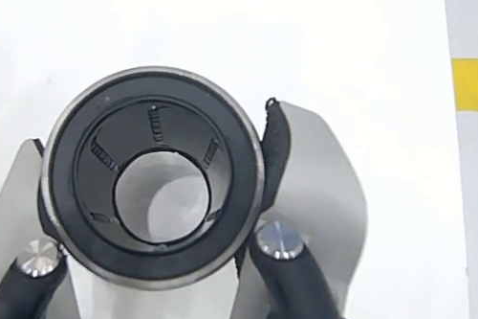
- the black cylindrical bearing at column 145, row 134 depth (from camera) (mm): 119
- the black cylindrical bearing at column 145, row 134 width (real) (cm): 4.8
